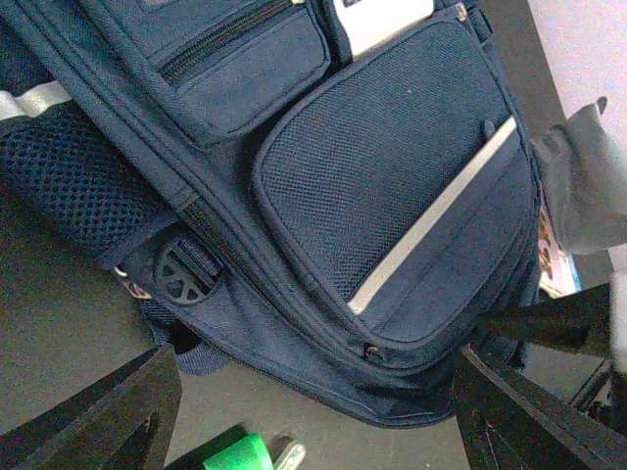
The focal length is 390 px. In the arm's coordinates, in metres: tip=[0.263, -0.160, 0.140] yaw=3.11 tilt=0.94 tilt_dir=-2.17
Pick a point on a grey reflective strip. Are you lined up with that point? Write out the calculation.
Grey reflective strip: pixel (46, 95)
Where the gripper would land if lowered straight down: (167, 362)
Offset right in the picture ≈ -0.071 m
Offset up in the picture ≈ 0.090 m
Picture right, in the arm's axes = (cos(yaw), sin(yaw)) = (cos(3.11), sin(3.11)) = (-1.000, 0.032)
Picture up, in the arm's axes = (-sin(yaw), cos(yaw)) = (-0.032, -1.000)
Move = offset right × picture right + offset up × picture up = -0.071 × (-1.000, 0.032) + 0.090 × (-0.032, -1.000) = (0.068, -0.092) m
Goal = tip + move = (0.263, -0.160) + (0.068, -0.092) = (0.331, -0.252) m
Length of the move = √(0.068² + (-0.092)²) = 0.114 m
Lined up (within 0.02 m)? 0.114 ≥ 0.02, so no
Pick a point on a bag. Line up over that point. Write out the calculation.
Bag: pixel (343, 212)
Where the gripper would land if lowered straight down: (167, 362)
Offset right in the picture ≈ 0.055 m
Offset up in the picture ≈ 0.071 m
Picture right, in the arm's axes = (cos(yaw), sin(yaw)) = (cos(3.11), sin(3.11)) = (-1.000, 0.032)
Picture up, in the arm's axes = (-sin(yaw), cos(yaw)) = (-0.032, -1.000)
Move = offset right × picture right + offset up × picture up = 0.055 × (-1.000, 0.032) + 0.071 × (-0.032, -1.000) = (-0.057, -0.069) m
Goal = tip + move = (0.263, -0.160) + (-0.057, -0.069) = (0.206, -0.229) m
Length of the move = √((-0.057)² + (-0.069)²) = 0.089 m
Lined up before the move (within 0.02 m)? 0.089 ≥ 0.02, so no
